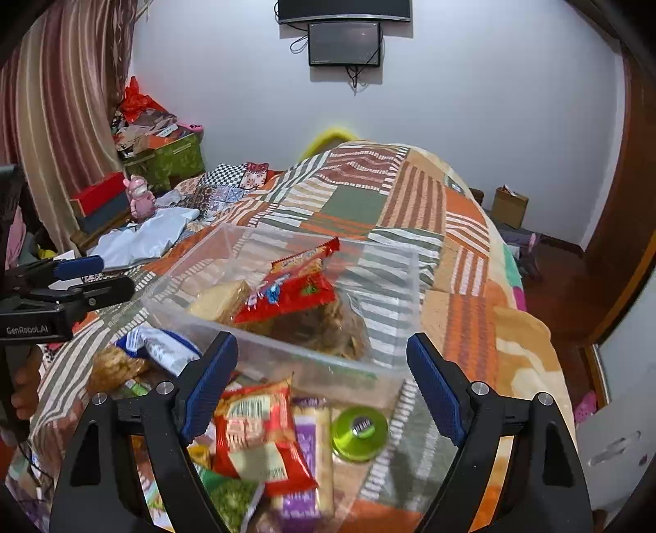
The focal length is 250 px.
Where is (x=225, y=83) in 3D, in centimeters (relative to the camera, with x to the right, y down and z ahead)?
(-62.7, -124.9, 124.2)

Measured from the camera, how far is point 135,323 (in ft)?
0.905

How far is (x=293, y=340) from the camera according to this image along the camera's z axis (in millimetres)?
224

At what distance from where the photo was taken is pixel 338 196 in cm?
50.4

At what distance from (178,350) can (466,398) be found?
208 millimetres

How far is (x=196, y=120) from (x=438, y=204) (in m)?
1.793

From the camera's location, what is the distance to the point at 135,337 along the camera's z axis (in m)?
0.177

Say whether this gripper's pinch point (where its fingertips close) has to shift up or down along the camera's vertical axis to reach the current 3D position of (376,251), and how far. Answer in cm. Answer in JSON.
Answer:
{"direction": "up", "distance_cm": 5.9}

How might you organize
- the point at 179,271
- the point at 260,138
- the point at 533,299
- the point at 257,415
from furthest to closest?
the point at 260,138
the point at 533,299
the point at 179,271
the point at 257,415

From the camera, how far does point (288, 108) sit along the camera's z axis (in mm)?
1319

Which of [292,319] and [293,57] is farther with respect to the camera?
[293,57]

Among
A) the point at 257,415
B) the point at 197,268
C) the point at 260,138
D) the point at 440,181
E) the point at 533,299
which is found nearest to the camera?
the point at 257,415

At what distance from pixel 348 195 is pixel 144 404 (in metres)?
0.499

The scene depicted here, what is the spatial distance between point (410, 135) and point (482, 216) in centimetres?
106.3

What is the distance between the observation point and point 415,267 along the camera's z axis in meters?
0.246

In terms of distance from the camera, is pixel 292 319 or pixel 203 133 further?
pixel 203 133

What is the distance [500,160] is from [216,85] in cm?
191.5

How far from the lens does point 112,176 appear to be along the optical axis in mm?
794

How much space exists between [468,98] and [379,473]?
1643 millimetres

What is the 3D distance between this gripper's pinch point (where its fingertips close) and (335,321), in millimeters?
102

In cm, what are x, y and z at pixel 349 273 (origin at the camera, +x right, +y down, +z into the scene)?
(3.7, 0.2, 33.2)

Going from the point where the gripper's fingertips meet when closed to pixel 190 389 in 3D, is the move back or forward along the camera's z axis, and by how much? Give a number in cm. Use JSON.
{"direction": "back", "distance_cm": 6.0}

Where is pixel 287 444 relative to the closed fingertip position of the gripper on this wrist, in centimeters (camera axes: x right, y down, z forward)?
(-2.3, 7.8, 1.1)

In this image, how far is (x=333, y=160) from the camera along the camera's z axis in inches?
23.64

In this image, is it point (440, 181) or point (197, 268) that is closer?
point (197, 268)

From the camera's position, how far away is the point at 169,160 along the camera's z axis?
1.273 meters

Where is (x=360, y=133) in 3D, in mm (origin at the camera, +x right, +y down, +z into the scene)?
(236, -832, 1344)
